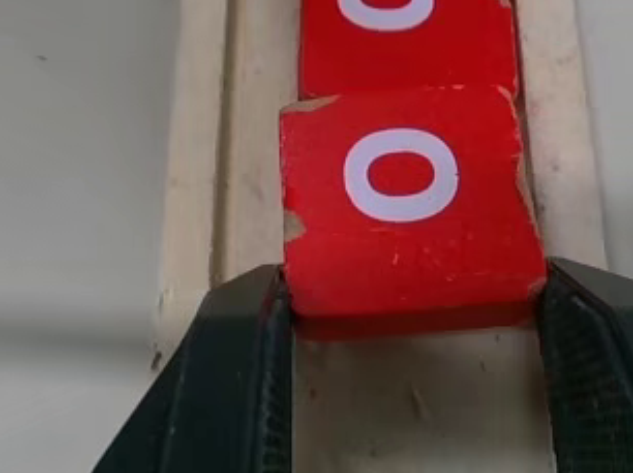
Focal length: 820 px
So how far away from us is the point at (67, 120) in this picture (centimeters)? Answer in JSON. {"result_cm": 12.4}
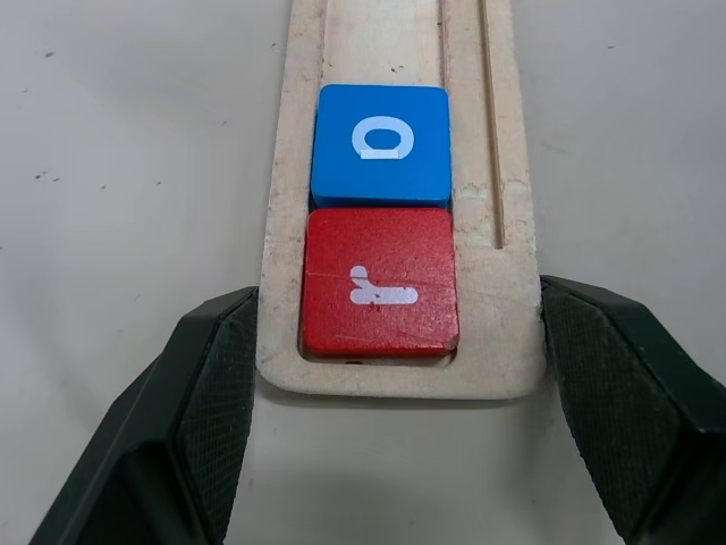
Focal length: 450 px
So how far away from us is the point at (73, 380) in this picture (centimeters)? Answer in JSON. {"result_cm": 9.5}
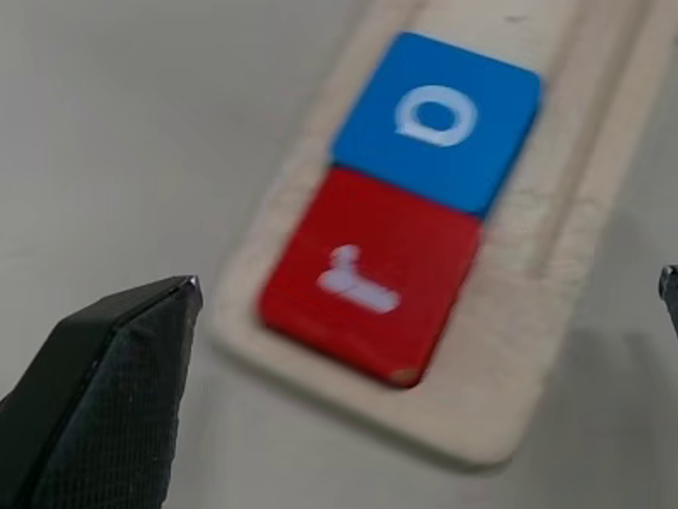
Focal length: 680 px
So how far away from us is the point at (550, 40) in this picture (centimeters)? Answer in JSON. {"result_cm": 12.9}
